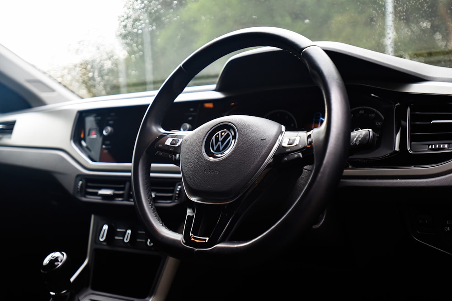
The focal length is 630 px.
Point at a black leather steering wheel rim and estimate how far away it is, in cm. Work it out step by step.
Location: (322, 144)
Edges: (153, 242), (332, 63)
Size in pixels = √((332 - 153)² + (242 - 63)²) = 253 px
Actual size ≈ 35.3 cm
Depth = focal length × actual size / size in pixels = 630 × 35.3 / 253 = 87.9 cm
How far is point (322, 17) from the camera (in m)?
1.23
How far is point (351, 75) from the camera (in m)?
1.08
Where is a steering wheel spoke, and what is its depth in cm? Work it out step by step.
Location: (207, 224)
Edges: (182, 241), (234, 206)
Size in pixels = √((234 - 182)² + (241 - 206)²) = 63 px
Actual size ≈ 8.8 cm
Depth = focal length × actual size / size in pixels = 630 × 8.8 / 63 = 88.0 cm
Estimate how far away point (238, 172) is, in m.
0.89
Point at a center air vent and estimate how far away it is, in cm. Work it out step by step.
Location: (125, 190)
Edges: (75, 188), (184, 193)
Size in pixels = √((184 - 75)² + (193 - 188)²) = 109 px
Actual size ≈ 22.5 cm
Depth = focal length × actual size / size in pixels = 630 × 22.5 / 109 = 130.0 cm
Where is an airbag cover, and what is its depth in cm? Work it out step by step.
Location: (227, 157)
Edges: (184, 188), (276, 122)
Size in pixels = √((276 - 184)² + (188 - 122)²) = 113 px
Actual size ≈ 16.3 cm
Depth = focal length × actual size / size in pixels = 630 × 16.3 / 113 = 90.9 cm
